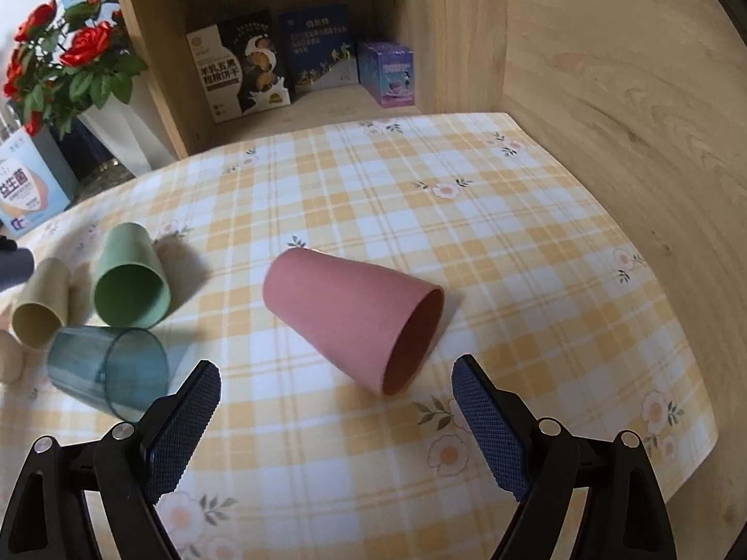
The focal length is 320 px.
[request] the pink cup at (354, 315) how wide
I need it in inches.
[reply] 2.4 in
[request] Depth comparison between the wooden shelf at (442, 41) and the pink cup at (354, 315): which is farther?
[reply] the wooden shelf
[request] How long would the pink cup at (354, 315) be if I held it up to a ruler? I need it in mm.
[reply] 116 mm
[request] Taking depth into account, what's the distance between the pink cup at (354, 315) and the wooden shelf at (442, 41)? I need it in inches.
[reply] 17.4 in
